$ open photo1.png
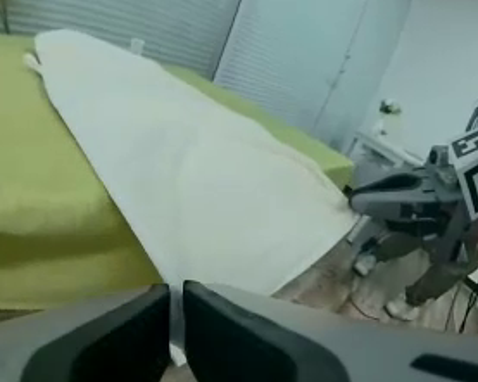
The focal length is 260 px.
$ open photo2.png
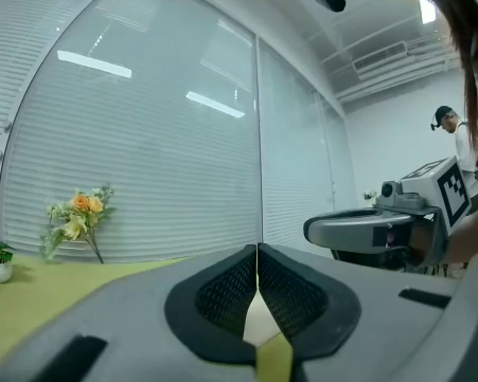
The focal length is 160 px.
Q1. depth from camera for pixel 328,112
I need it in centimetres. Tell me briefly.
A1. Roughly 175.3 cm from the viewpoint.

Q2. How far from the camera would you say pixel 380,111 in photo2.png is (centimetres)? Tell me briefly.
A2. The camera is 183.8 cm from pixel 380,111 in photo2.png.

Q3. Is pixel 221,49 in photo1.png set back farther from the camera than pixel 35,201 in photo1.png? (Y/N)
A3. Y.

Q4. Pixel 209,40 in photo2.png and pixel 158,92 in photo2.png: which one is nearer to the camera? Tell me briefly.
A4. Pixel 158,92 in photo2.png is the nearer one.

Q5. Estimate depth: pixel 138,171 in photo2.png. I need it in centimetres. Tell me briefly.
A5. It's about 51.8 cm away.

